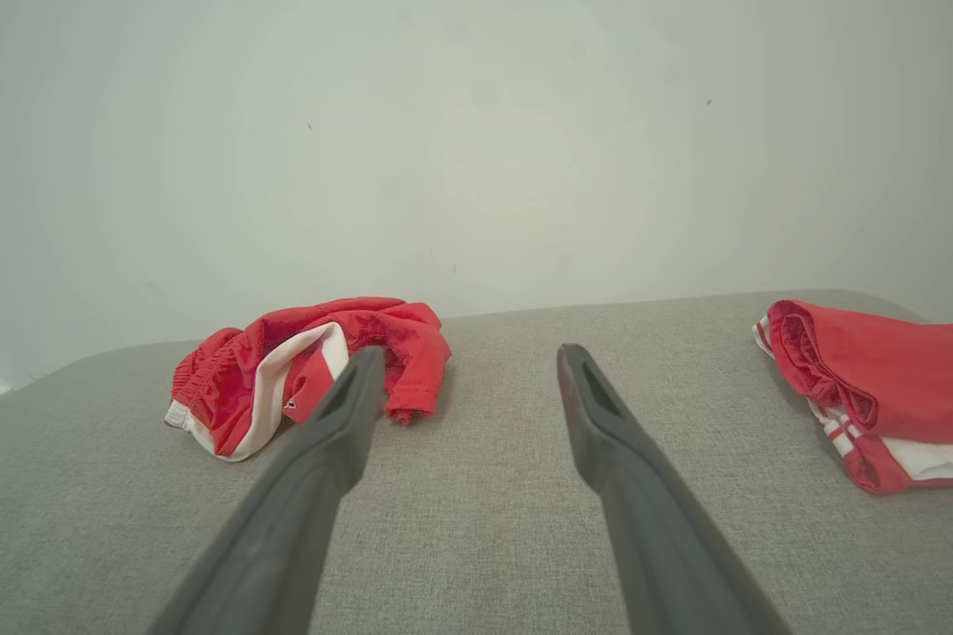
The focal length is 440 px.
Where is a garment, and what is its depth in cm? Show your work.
Location: (256, 377)
Edges: (171, 405), (445, 344)
Span in pixels = √((445 − 171)² + (405 − 344)²) = 281 px
Real span ≈ 19.8 cm
Distance = focal length × real span ÷ span in pixels = 440 × 19.8 ÷ 281 = 31.0 cm
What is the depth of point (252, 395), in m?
0.31
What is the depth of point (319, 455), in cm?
7.5
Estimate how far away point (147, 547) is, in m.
0.25
